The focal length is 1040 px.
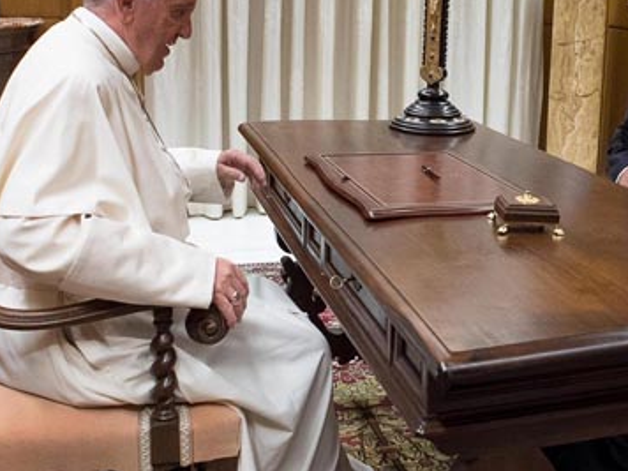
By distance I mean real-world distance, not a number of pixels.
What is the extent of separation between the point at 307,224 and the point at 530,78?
153 inches

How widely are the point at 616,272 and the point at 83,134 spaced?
97 centimetres

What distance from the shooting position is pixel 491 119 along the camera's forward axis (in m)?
5.94

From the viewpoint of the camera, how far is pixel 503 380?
1.52m

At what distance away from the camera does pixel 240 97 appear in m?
5.56

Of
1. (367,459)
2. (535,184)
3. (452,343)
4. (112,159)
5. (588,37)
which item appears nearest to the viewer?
(452,343)

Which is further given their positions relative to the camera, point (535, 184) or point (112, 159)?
point (535, 184)

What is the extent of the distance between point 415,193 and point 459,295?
2.12 feet

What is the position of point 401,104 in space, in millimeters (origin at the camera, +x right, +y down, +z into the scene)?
(487, -727, 5756)

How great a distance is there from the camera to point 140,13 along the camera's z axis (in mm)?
2086

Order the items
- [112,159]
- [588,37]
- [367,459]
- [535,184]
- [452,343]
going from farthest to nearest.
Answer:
[588,37] → [367,459] → [535,184] → [112,159] → [452,343]

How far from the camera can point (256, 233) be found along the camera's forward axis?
208 inches

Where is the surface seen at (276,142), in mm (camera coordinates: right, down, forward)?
(-100, -255, 2858)

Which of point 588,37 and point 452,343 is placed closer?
point 452,343

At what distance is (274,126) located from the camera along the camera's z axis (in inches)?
122

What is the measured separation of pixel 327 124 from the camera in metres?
3.15

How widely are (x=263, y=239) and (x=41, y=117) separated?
3.31m

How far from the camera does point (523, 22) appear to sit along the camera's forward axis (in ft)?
19.2

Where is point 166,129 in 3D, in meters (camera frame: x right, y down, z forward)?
(-0.76, -0.56, 5.55)

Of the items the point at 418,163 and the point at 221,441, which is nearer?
the point at 221,441

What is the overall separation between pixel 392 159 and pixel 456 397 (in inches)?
46.4

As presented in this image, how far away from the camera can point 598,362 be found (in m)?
1.51

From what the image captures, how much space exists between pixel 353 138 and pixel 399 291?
1.32 meters
